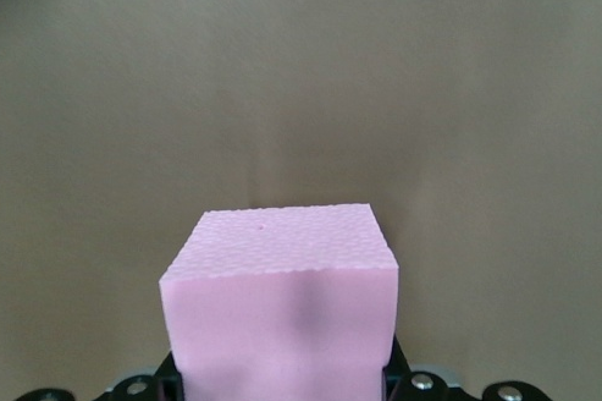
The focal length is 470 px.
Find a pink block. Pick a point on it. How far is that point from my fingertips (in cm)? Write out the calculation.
Where the fingertips would meet: pixel (290, 337), depth ≈ 16.4 cm
Pink block: pixel (279, 297), depth ≈ 11.5 cm
Ahead = object depth - fingertip depth = 11.5 - 16.4 = -4.9 cm
Right of the fingertips ≈ 0.0 cm
Down from the fingertips ≈ -2.8 cm
Straight-line distance = sqrt(ahead^2 + right^2 + down^2) = sqrt((-4.9)^2 + 0.0^2 + (-2.8)^2) = 5.6 cm
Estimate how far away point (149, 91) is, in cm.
20.0
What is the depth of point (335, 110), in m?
0.201
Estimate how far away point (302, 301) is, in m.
0.115
